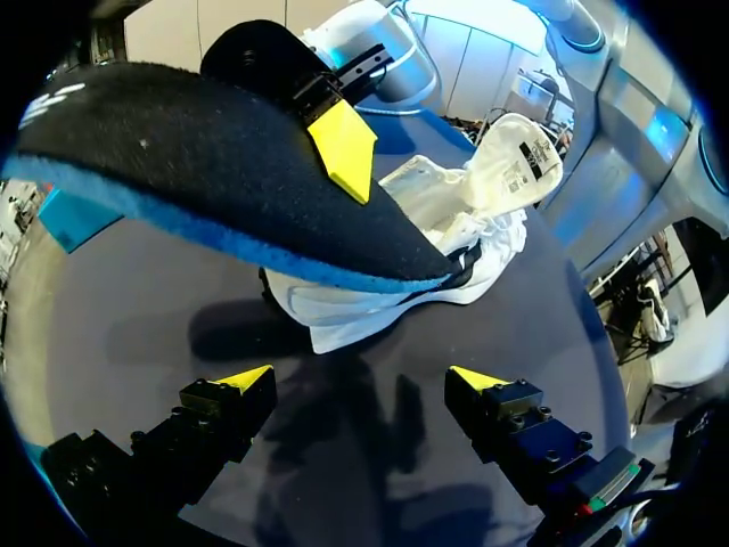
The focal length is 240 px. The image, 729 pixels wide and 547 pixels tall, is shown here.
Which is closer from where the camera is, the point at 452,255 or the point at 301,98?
the point at 301,98

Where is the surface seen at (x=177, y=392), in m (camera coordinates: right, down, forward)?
(-0.176, 0.108, 0.159)

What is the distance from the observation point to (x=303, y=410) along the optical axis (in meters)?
0.173

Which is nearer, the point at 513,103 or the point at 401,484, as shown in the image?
the point at 401,484

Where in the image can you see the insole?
[204,170]

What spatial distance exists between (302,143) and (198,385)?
9.1cm

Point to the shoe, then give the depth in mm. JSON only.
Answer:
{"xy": [460, 220], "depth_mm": 142}

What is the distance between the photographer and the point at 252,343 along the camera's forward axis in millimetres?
196

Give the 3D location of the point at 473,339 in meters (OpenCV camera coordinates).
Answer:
(0.110, 0.060, 0.217)

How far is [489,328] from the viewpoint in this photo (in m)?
0.223

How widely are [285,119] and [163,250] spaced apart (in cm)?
28.2

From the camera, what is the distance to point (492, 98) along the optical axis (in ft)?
5.855

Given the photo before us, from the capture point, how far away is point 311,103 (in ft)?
0.352

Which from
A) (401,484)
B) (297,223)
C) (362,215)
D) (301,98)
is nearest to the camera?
(297,223)

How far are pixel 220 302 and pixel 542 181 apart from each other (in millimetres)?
292

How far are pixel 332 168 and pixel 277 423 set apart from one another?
190 mm

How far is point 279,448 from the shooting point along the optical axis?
0.503 feet

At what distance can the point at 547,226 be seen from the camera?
32.4 centimetres

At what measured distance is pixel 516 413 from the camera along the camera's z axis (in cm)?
6.4
